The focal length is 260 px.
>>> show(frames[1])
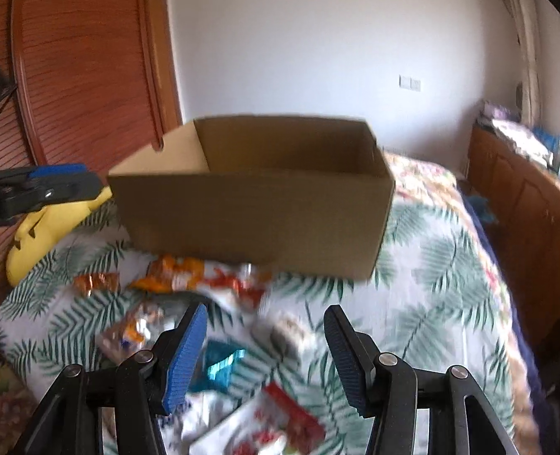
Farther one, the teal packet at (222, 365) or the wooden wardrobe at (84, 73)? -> the wooden wardrobe
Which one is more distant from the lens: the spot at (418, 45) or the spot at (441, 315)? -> the spot at (418, 45)
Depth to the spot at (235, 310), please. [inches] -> around 9.1 inches
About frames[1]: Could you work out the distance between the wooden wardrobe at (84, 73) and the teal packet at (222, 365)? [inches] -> around 43.8 inches
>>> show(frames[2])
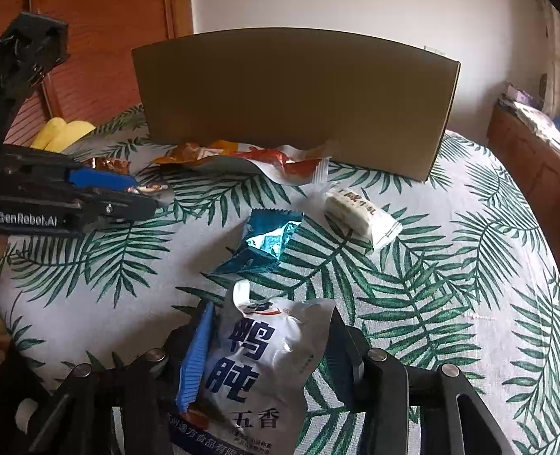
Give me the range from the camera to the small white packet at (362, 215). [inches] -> around 6.3 inches
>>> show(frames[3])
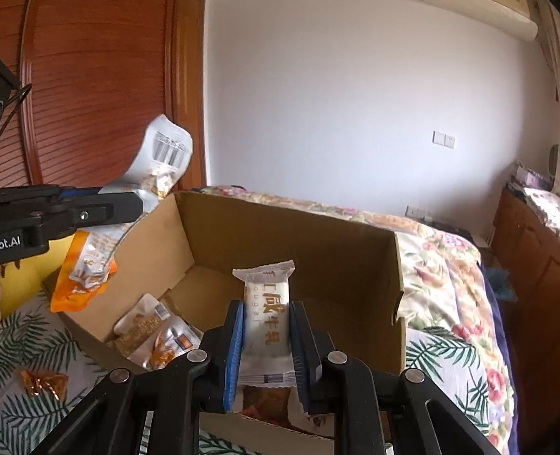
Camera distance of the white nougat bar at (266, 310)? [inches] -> around 4.5 inches
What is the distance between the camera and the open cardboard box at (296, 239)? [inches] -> around 12.6 inches
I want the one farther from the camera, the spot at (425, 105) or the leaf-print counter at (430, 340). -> the spot at (425, 105)
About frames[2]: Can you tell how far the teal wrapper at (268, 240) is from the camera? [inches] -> around 5.4 inches
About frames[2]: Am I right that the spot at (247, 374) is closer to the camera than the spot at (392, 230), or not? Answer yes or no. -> yes
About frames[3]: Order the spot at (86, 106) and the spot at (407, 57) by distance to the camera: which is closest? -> the spot at (86, 106)
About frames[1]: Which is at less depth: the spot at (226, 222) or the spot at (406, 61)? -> the spot at (226, 222)
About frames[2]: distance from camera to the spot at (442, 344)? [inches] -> around 4.3 inches
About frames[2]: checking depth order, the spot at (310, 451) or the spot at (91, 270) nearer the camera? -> the spot at (310, 451)
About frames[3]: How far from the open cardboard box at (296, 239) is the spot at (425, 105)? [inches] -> around 68.2 inches
